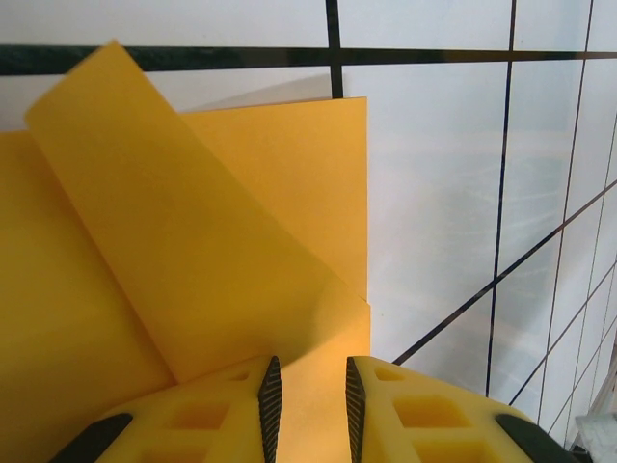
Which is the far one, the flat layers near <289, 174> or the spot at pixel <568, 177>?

The spot at pixel <568, 177>

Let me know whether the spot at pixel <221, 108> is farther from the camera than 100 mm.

No

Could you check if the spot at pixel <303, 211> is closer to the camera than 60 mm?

No

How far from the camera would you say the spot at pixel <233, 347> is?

Approximately 82 mm

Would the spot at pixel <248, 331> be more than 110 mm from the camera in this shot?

No

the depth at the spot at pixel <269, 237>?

Approximately 82 mm

